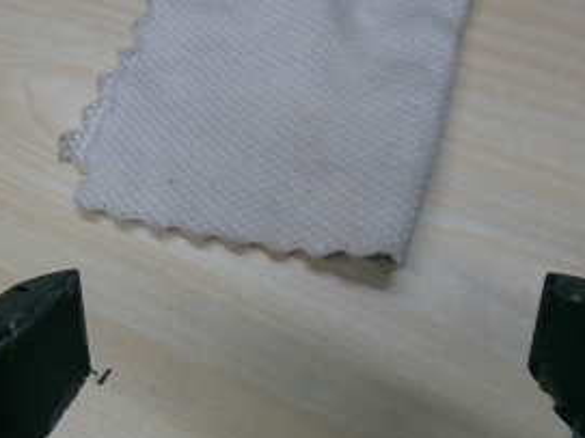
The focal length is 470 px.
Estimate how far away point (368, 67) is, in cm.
17.1
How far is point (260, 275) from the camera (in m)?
0.150
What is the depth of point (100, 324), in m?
0.150
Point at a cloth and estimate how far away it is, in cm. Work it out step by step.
Position in the image: (286, 130)
Edge pixels: (96, 97), (439, 133)
Size in the image = √((439 − 96)² + (133 − 97)²) = 345 px
True size ≈ 12.6 cm
Distance from the camera = focal length × true size ÷ size in the image = 470 × 12.6 ÷ 345 = 17.2 cm
